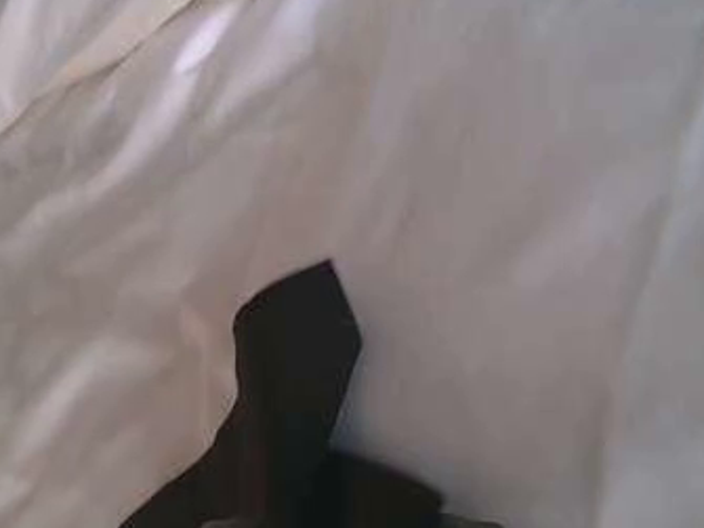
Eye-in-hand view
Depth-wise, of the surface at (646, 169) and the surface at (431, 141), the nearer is the surface at (646, 169).
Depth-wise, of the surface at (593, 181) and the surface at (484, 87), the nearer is the surface at (593, 181).
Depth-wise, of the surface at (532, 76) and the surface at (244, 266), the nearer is the surface at (532, 76).
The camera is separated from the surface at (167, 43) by 542 millimeters.
